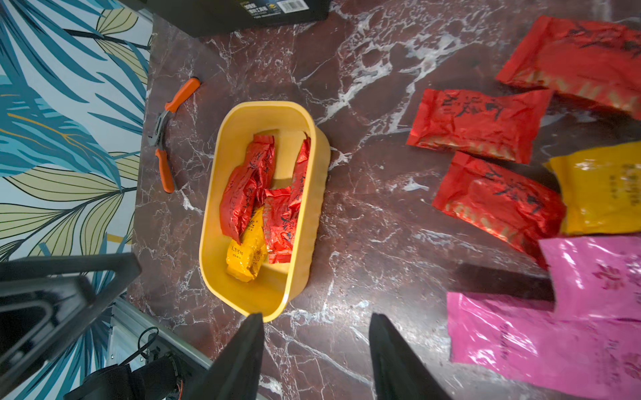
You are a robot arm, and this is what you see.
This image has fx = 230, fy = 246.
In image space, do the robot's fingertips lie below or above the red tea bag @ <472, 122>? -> below
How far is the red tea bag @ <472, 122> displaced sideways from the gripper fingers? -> 0.137m right
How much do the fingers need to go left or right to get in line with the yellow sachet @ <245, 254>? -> 0.097m left
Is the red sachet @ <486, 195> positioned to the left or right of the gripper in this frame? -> right
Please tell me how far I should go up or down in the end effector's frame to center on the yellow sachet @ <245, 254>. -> 0.117m down
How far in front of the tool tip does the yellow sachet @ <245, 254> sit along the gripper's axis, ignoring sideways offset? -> about 0.181m
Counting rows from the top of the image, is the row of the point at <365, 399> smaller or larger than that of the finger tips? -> larger
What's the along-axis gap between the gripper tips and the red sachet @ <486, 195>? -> about 0.113m
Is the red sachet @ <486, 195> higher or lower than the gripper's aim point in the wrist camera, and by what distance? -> 0.002m up
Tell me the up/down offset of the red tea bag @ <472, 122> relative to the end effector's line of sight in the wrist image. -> 0.054m up
